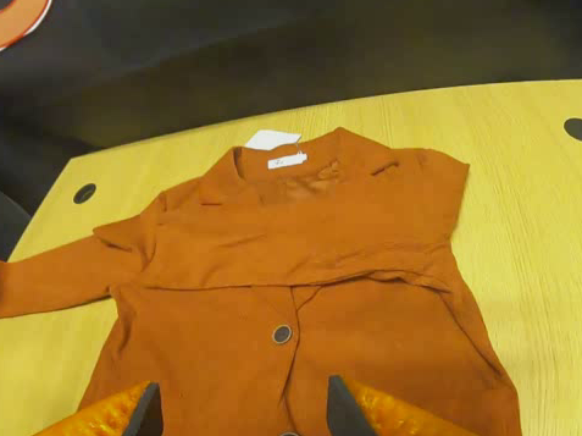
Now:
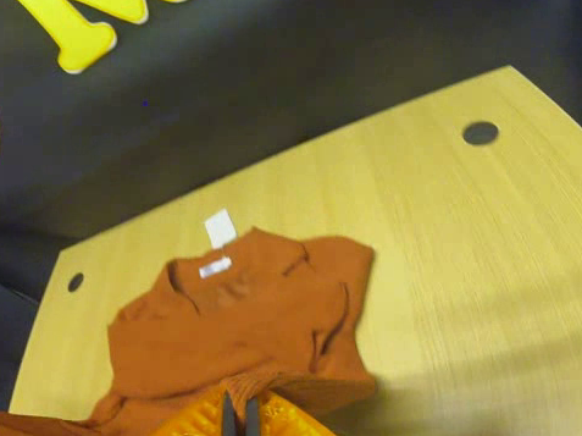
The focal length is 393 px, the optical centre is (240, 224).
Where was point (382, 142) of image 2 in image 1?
[477, 113]
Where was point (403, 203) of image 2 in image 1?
[500, 177]
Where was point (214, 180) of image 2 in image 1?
[278, 110]
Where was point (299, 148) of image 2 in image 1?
[383, 98]
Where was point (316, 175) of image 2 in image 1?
[403, 128]
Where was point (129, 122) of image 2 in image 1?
[213, 21]
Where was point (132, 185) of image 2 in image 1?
[186, 94]
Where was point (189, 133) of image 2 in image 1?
[276, 49]
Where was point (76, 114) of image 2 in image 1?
out of view
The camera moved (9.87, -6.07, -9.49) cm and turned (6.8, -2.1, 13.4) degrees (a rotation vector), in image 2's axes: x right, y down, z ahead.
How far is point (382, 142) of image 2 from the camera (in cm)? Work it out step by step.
Same point in image 1: (477, 113)
Lens distortion: too large to triangulate
Depth by eye ≈ 60.4 cm
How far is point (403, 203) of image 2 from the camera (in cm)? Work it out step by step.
Same point in image 1: (500, 177)
Lens distortion: too large to triangulate
Depth by eye ≈ 50.0 cm
